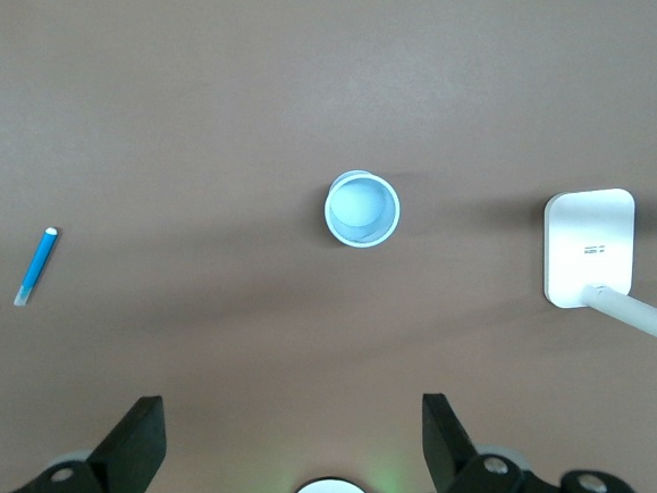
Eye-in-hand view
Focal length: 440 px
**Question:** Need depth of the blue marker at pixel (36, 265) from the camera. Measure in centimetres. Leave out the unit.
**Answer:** 63

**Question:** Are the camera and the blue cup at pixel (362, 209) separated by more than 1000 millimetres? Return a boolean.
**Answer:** False

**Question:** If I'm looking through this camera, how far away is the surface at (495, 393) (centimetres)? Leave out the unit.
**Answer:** 69

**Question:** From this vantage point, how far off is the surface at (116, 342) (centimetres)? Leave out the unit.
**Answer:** 67

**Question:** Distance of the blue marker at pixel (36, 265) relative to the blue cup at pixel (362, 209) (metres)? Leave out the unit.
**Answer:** 0.48

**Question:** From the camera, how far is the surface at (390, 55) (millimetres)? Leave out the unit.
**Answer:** 581

